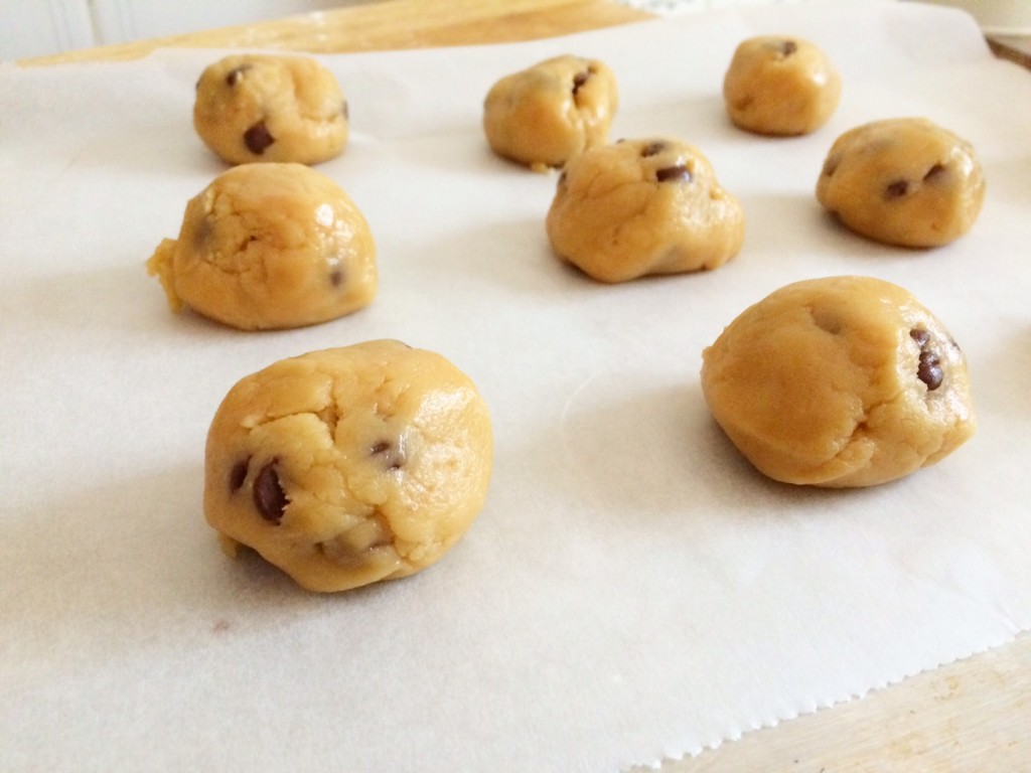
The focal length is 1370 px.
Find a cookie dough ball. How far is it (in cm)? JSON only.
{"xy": [348, 464], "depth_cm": 19.5}
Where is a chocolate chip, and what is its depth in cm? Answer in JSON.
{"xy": [269, 494], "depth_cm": 19.4}
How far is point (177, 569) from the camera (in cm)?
20.2
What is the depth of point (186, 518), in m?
0.209
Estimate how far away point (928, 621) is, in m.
0.198
